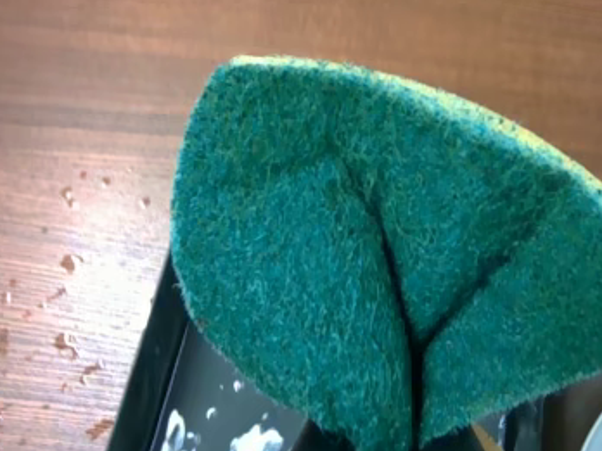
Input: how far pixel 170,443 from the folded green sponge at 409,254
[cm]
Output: 25.0 centimetres
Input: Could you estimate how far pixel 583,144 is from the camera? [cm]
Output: 32.1 centimetres
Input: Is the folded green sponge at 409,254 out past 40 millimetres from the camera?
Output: yes
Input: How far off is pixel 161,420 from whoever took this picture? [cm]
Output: 29.4 centimetres
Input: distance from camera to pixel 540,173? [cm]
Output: 6.7 centimetres
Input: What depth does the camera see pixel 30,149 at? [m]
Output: 0.358 metres
